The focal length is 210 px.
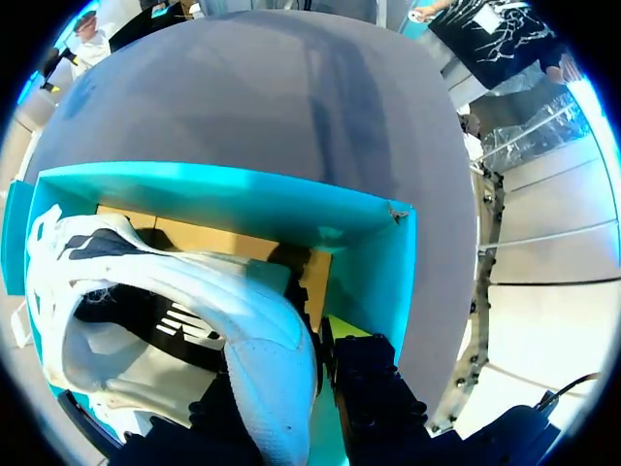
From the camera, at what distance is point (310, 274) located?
0.209 meters

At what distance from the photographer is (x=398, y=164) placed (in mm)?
247

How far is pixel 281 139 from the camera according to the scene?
23.3 cm

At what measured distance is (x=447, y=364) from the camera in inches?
8.63

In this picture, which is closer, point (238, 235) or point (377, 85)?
point (238, 235)

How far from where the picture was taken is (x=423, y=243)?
0.235 m

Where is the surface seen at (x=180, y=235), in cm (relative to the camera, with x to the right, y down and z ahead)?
(-14.3, -0.2, 19.8)

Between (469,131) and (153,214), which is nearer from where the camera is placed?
(153,214)

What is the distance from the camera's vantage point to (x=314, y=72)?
25.8 centimetres

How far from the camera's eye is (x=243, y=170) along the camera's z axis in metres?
0.078

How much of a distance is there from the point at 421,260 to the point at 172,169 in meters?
0.265

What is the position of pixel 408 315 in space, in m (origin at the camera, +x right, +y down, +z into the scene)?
(0.043, 0.033, 0.077)

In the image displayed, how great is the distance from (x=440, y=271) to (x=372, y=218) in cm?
21.4

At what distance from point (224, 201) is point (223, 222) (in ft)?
0.220

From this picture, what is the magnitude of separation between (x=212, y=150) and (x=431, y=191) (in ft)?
0.976

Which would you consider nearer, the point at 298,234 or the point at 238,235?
the point at 298,234

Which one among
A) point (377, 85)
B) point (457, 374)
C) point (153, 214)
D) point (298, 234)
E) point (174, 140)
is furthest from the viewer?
point (457, 374)

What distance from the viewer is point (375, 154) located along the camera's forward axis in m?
0.244

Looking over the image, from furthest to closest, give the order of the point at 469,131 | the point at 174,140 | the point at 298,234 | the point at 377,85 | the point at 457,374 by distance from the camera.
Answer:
the point at 469,131
the point at 457,374
the point at 377,85
the point at 174,140
the point at 298,234

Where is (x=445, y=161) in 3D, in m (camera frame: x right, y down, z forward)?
(0.221, -0.123, 0.261)

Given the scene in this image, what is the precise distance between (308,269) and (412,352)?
183mm

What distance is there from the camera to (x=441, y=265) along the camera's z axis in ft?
0.770

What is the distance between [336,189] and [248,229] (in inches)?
4.39
